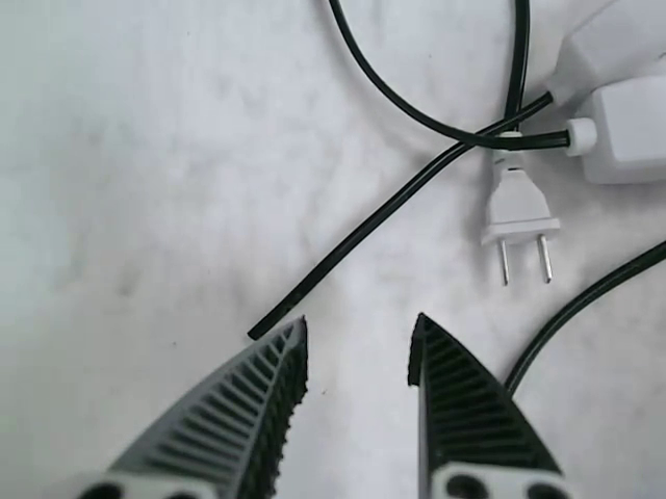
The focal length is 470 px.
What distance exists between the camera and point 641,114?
12.4 centimetres

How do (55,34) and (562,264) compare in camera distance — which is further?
(55,34)

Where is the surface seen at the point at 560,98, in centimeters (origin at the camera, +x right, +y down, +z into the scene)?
(6.8, -4.2, 13.6)

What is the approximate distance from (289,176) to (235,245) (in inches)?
1.12

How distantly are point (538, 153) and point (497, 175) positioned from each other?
1.5 cm

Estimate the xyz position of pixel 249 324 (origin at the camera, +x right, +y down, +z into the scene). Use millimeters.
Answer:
(-23, 26, 151)

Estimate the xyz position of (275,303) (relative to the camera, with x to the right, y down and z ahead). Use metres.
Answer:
(-0.015, 0.019, 0.151)

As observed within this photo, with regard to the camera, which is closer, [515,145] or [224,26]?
[515,145]

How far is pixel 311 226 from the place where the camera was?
15.1cm

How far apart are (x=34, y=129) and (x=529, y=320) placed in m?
0.173

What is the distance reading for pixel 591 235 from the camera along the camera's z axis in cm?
14.2

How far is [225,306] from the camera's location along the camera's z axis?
152 millimetres

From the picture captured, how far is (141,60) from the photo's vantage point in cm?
16.0

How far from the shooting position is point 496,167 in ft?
0.474

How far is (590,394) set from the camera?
14.0cm

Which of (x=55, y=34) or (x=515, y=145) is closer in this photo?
(x=515, y=145)

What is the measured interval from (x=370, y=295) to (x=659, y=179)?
0.088 meters

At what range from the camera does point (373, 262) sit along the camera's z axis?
14.8 centimetres

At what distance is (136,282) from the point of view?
0.156 m

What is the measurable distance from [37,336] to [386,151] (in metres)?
0.130

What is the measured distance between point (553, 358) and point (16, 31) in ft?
0.683
